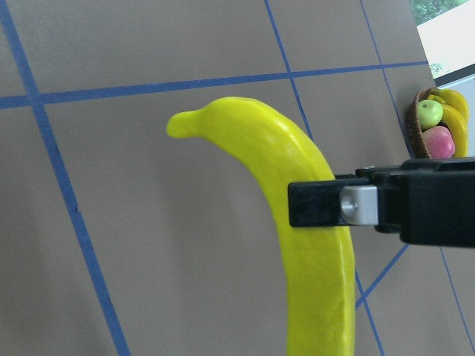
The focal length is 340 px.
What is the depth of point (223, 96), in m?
0.457
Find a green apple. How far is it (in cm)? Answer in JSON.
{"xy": [429, 109], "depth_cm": 84.9}
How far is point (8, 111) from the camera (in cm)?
28.4
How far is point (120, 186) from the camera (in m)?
0.336
